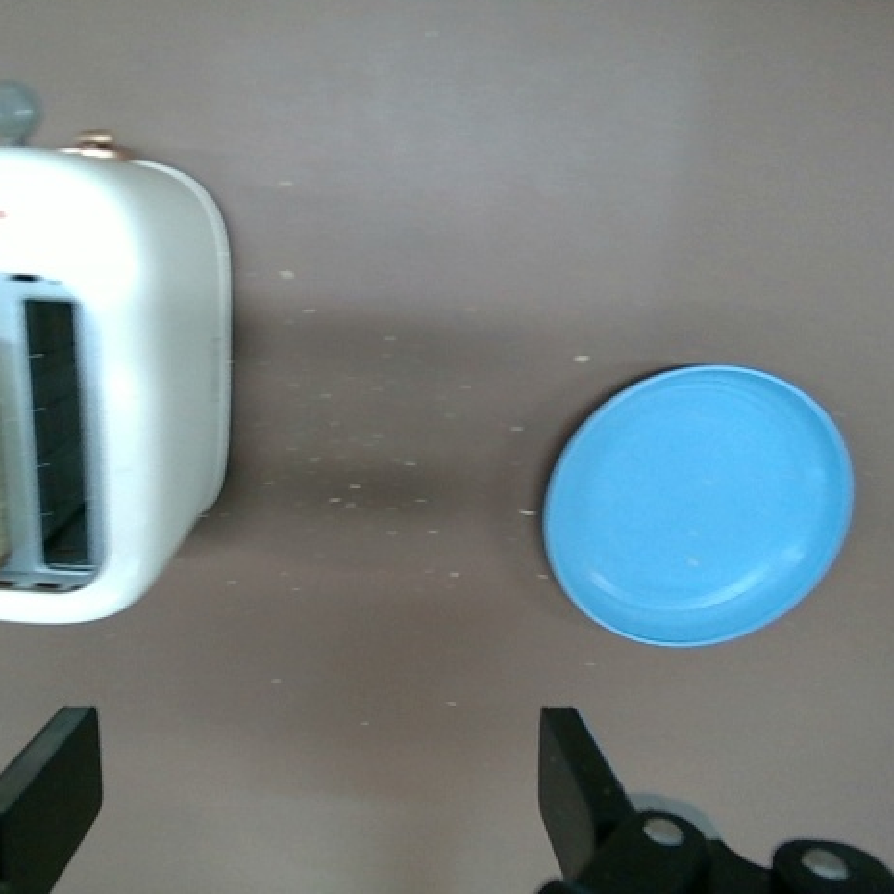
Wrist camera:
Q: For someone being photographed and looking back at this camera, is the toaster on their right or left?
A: right
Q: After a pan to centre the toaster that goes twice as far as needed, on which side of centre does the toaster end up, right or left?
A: right
